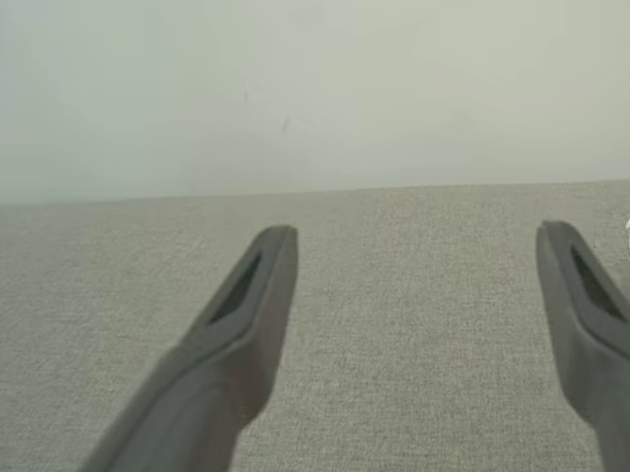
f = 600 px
camera-to-point (434, 261) distance = 0.36 m.
point (319, 17) to point (390, 401) depth separation = 0.31 m.
point (275, 20) depth value = 0.59 m.
Euclidean point (434, 261)–point (26, 32) = 0.51 m.
